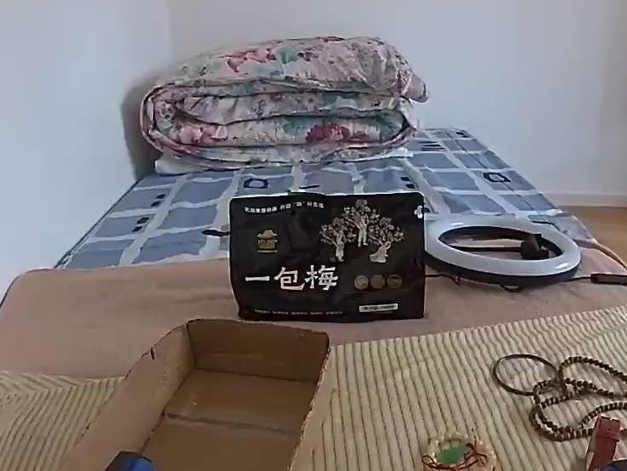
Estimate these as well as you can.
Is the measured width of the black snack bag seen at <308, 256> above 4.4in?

yes

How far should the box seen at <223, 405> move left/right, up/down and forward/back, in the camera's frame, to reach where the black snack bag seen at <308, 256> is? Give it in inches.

2.7in right; 6.2in up; 5.2in forward

